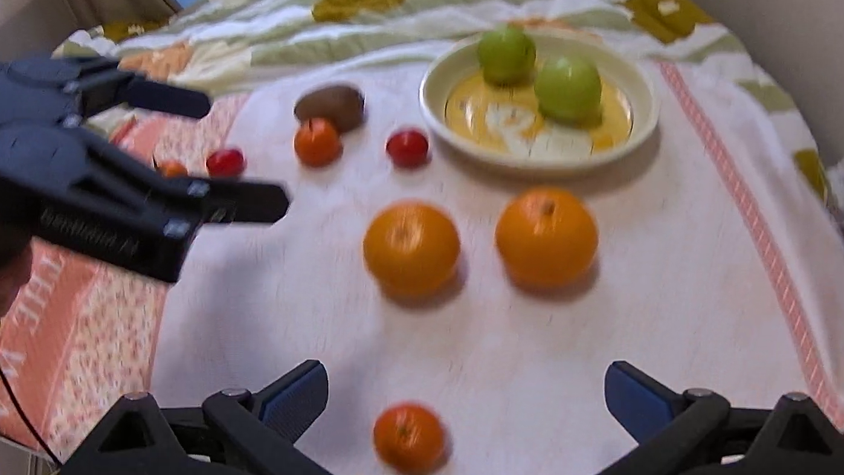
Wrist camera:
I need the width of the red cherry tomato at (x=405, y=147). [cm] 3.2 cm wide.
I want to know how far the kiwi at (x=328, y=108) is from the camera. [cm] Its depth is about 36.7 cm.
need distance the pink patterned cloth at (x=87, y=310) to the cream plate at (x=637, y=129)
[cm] Around 49.4 cm.
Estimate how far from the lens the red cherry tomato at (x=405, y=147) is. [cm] It's 33.9 cm away.
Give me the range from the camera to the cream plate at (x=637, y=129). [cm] About 33.8 cm from the camera.
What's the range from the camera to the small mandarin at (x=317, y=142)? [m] I'd estimate 0.349 m.
